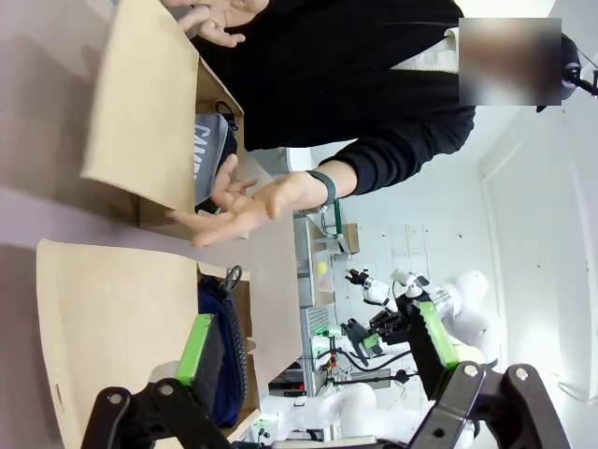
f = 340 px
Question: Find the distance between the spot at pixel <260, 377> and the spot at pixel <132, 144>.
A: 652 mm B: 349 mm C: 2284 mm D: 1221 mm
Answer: A

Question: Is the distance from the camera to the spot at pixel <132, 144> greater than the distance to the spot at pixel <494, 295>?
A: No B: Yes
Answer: A

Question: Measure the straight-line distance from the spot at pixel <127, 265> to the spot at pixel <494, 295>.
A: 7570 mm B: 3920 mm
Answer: B

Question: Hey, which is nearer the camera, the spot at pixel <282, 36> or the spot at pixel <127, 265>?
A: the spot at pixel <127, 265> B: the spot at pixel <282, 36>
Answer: A

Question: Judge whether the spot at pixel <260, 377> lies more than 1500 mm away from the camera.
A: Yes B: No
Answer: B

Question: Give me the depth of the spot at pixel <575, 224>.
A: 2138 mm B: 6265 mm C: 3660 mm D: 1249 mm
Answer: A

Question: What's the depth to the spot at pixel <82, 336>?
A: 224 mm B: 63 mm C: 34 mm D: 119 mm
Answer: A

